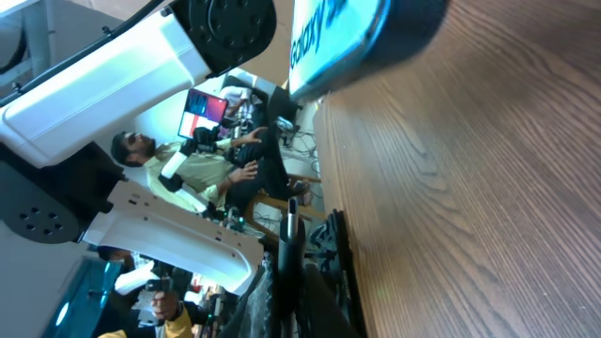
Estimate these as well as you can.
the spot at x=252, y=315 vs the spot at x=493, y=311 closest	The spot at x=252, y=315.
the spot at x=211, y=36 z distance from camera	8.4 inches.
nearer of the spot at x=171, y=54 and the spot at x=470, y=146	The spot at x=171, y=54.
